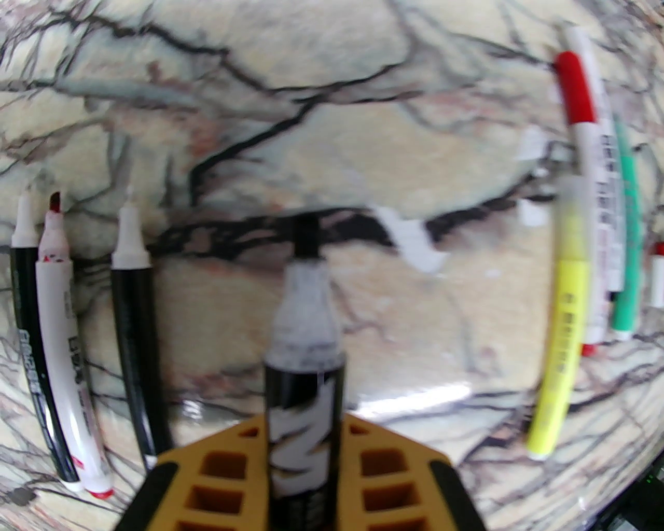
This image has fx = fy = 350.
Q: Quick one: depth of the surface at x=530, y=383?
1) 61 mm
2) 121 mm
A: 2
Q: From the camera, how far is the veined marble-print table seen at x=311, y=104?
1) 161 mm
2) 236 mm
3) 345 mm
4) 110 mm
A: 4
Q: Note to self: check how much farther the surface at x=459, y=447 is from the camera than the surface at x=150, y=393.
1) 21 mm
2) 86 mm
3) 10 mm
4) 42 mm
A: 1
